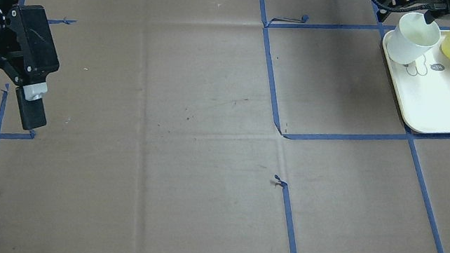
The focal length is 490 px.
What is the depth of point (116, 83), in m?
0.91
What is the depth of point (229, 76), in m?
0.92
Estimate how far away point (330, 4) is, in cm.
102.1
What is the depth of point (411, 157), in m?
0.86
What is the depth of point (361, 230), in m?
0.80
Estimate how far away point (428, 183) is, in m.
0.83
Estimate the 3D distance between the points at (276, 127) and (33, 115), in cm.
55.0
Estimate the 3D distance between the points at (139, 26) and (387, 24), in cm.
50.4
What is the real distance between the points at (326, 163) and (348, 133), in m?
0.07
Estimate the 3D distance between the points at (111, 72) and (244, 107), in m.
0.25
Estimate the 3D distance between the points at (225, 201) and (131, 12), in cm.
41.6
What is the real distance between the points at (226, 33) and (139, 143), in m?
0.29
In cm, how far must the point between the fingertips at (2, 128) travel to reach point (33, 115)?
5.7
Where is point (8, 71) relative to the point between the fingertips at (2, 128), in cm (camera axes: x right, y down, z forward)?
1.8, -5.3, -3.4
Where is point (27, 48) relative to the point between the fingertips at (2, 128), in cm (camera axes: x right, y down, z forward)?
4.0, -7.3, -5.1
